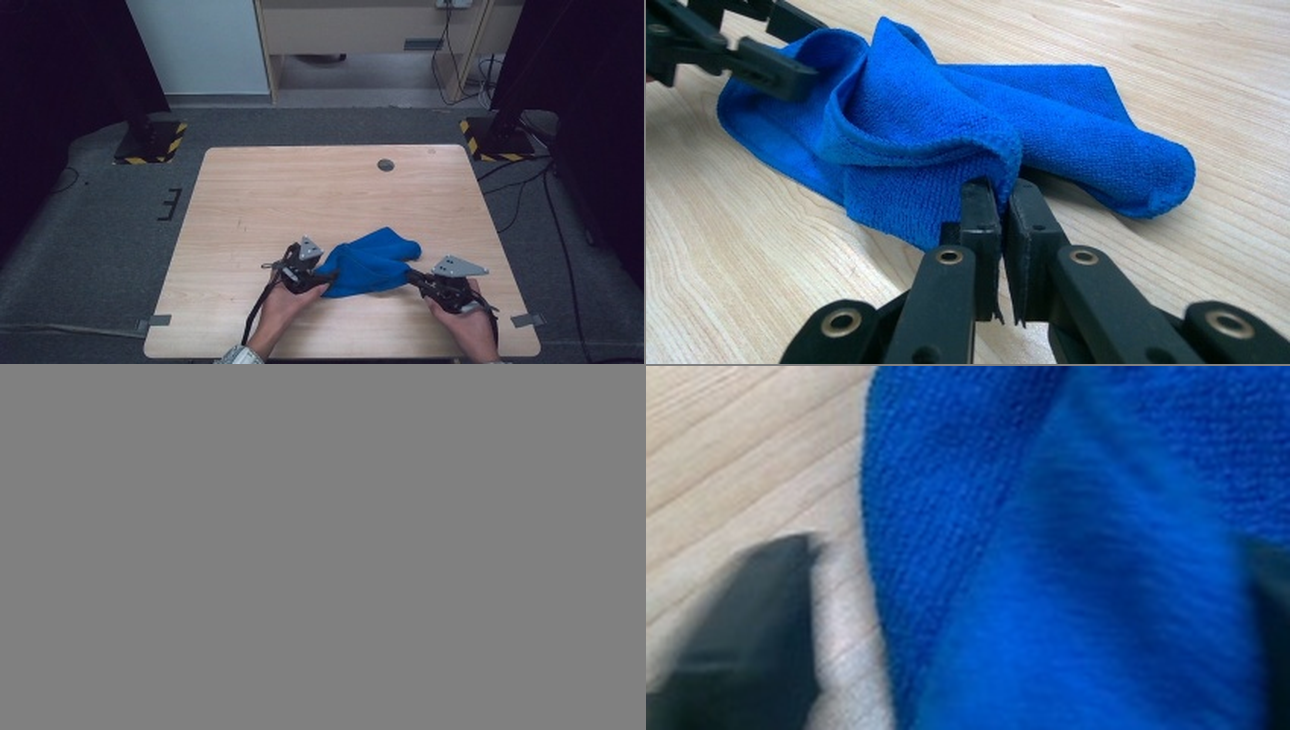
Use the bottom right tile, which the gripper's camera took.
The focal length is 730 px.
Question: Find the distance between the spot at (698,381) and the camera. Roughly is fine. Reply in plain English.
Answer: I'd say 15 cm.

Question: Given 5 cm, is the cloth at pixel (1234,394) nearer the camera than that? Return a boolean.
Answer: false

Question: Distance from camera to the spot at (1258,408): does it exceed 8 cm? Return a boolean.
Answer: true

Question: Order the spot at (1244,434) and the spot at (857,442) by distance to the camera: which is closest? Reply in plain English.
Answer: Closer: the spot at (1244,434)

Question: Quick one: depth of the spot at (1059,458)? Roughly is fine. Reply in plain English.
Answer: I'd estimate 10 cm.

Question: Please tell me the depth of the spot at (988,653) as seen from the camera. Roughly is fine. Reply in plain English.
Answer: 9 cm from the camera.

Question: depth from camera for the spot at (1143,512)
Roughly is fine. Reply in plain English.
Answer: 9 cm, roughly.

